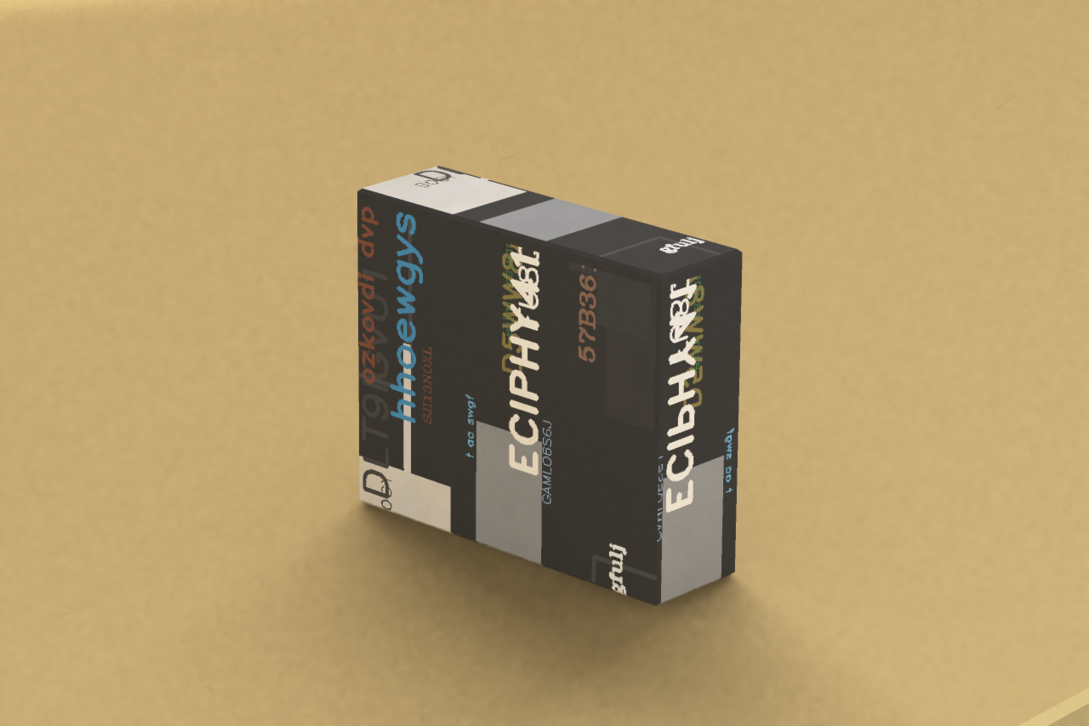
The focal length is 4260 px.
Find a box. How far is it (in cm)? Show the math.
Location: (550, 381)
Edge pixels: (542, 564), (550, 197)
Size in pixels = sqrt((550 - 542)^2 + (564 - 197)^2) = 367 px
Real size: about 8.1 cm
Depth = focal length * real size / size in pixels = 4260 * 8.1 / 367 = 94.0 cm
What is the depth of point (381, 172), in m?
1.230
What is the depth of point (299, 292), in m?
1.126
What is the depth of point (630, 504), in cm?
92.0
